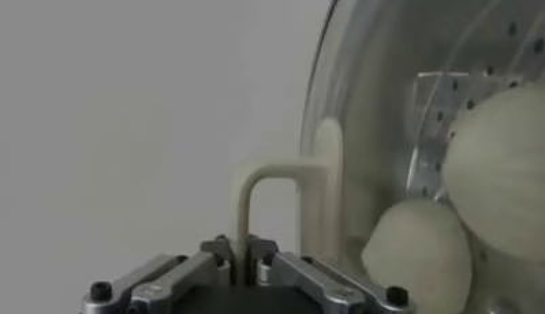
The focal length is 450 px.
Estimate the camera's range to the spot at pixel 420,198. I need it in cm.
30cm
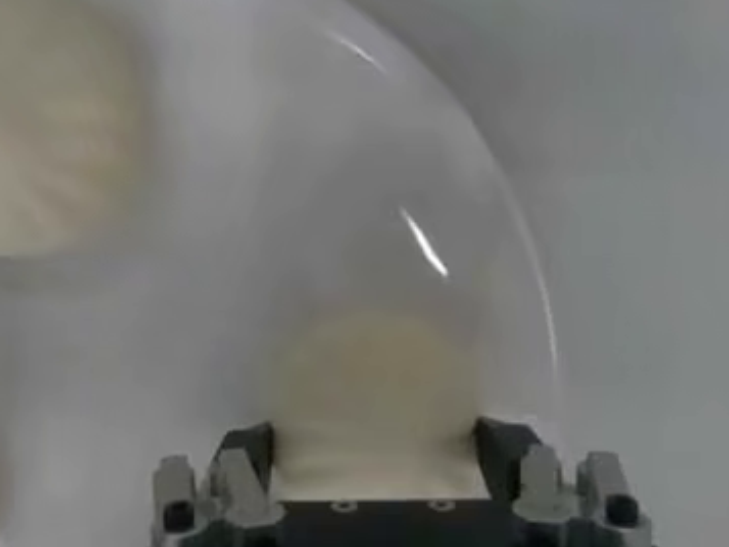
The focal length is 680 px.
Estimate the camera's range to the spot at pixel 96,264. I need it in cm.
22cm
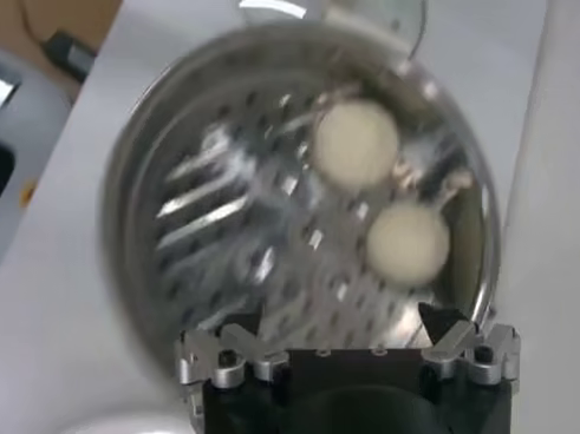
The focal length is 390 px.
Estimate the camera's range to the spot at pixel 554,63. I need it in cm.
60cm
